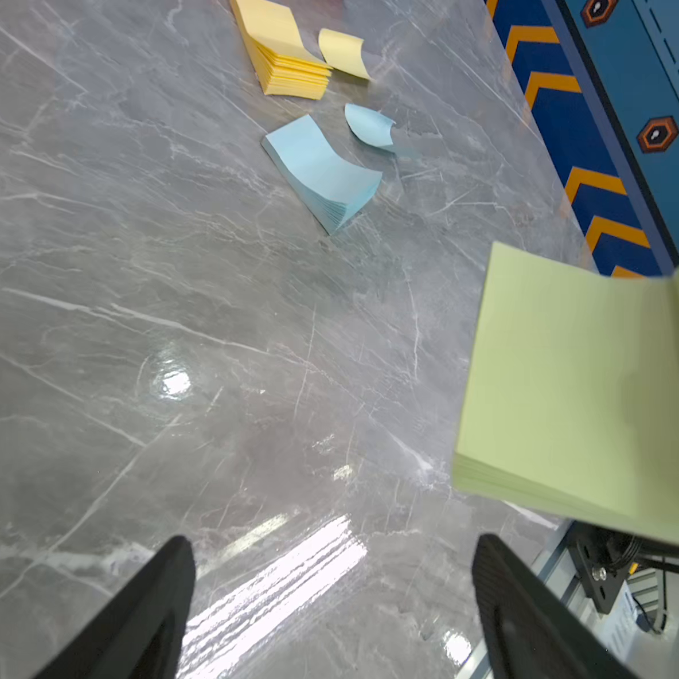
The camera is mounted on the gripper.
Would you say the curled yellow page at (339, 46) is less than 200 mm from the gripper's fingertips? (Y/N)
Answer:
N.
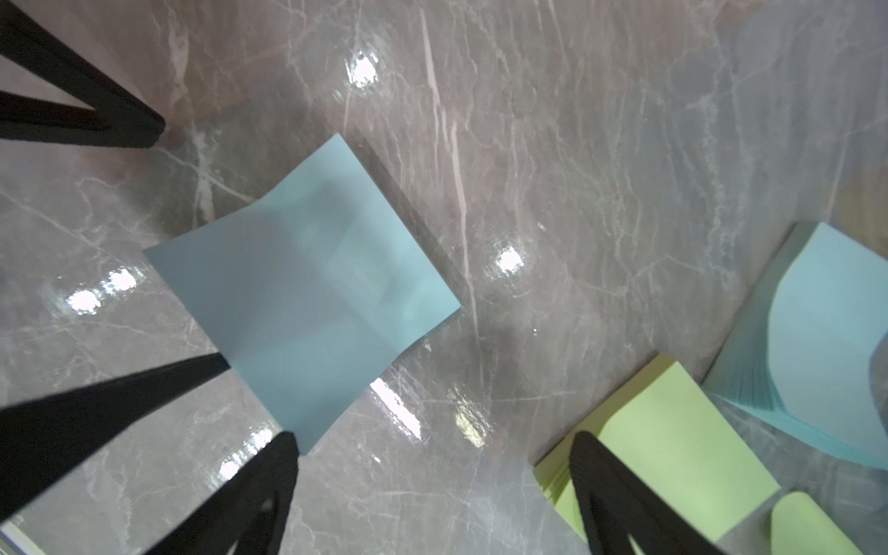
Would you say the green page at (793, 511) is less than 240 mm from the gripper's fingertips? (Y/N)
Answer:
Y.
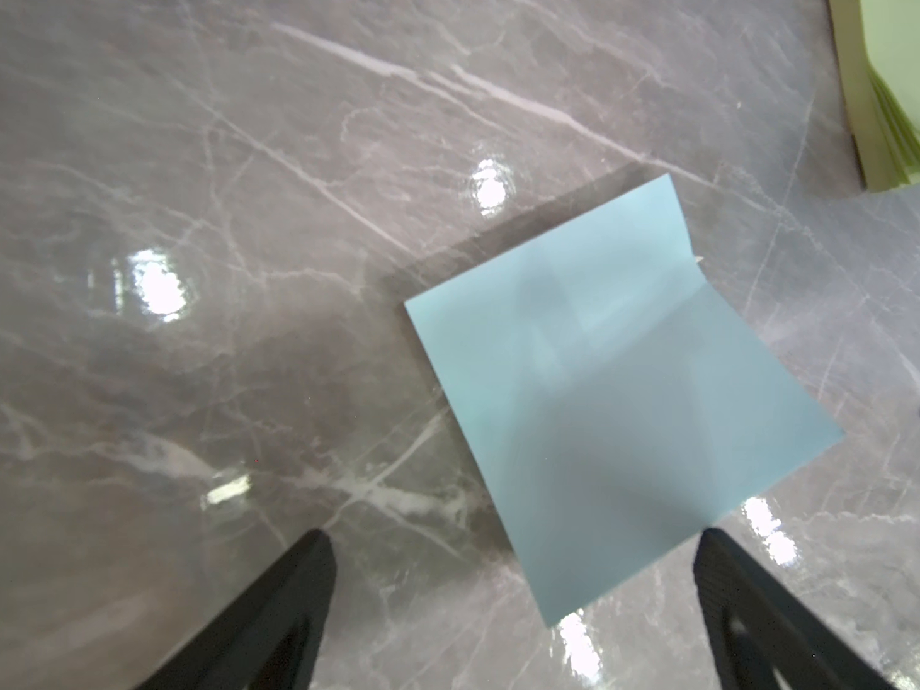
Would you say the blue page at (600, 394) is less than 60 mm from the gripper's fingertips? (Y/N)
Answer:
Y.
